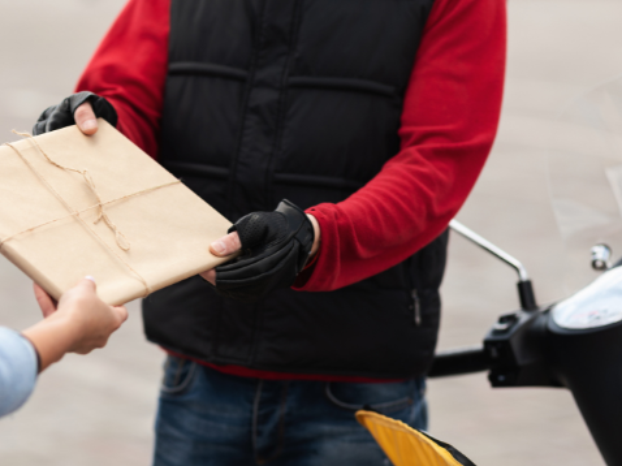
sensor-to-knotted string at pixel (77, 214) distance: 1.5 m
camera proximity the black glove at pixel (267, 253) vs the handlebar grip: the black glove
